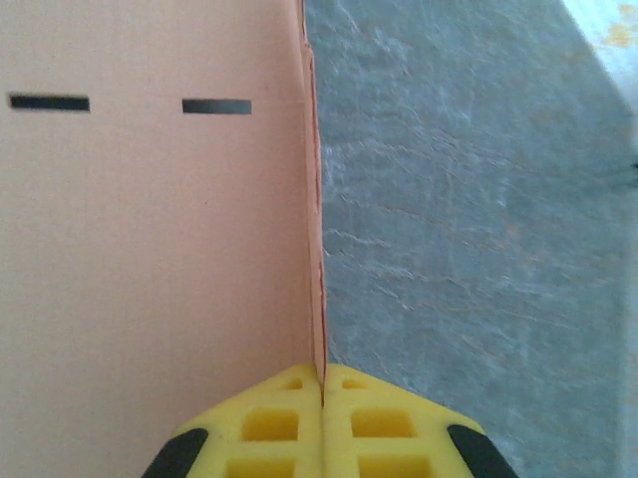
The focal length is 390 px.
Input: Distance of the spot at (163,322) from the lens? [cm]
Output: ~11.9 cm
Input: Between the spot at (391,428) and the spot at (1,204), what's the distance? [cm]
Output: ~11.8 cm
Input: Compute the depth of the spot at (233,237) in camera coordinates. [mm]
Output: ~127 mm
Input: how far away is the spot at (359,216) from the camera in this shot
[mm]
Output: ~187 mm
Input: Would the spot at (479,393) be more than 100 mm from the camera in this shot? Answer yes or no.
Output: yes
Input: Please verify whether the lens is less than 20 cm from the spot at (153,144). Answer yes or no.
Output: yes
